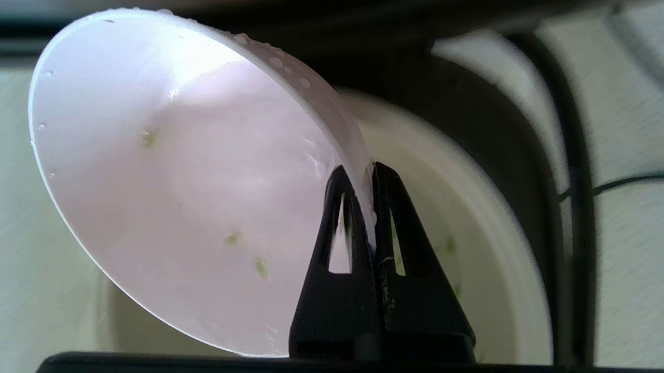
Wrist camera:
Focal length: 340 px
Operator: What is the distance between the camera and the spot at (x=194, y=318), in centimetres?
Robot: 18.0 centimetres.
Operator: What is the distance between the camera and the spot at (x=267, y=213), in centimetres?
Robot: 20.1 centimetres.
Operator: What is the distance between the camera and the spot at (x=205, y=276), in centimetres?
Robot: 19.3 centimetres.
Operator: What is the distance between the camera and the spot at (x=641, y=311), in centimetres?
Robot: 27.2 centimetres.
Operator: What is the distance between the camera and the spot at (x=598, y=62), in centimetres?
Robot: 27.1 centimetres.
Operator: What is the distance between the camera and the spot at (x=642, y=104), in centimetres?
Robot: 26.5 centimetres.
